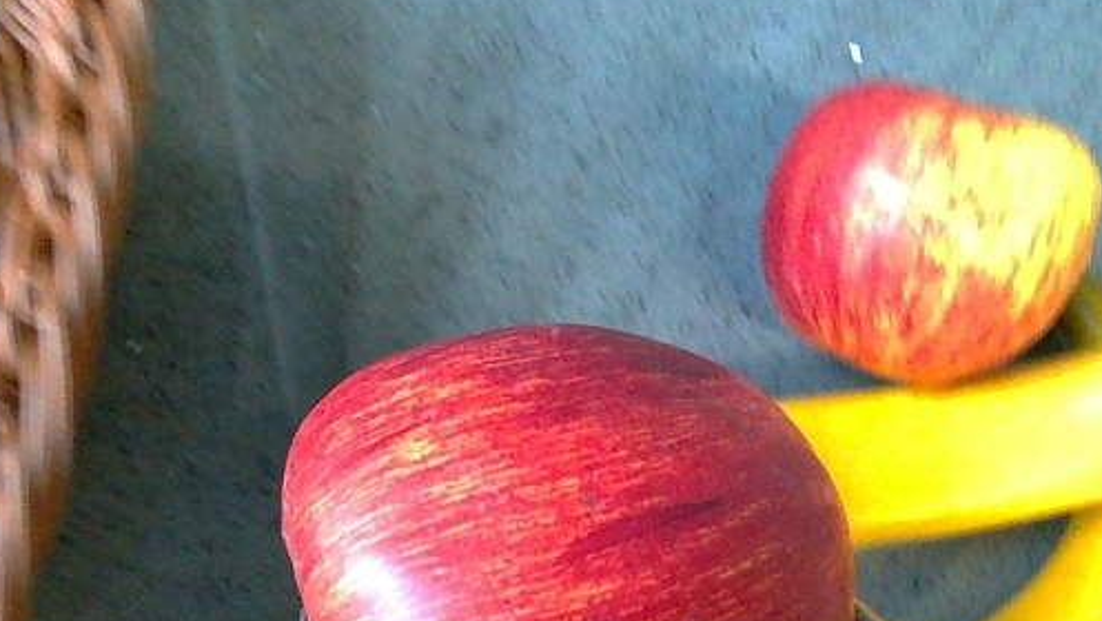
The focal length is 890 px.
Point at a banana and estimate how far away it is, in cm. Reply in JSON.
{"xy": [1043, 438], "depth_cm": 20.9}
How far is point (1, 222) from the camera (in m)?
0.21
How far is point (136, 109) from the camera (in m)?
0.16
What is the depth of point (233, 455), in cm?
22.1
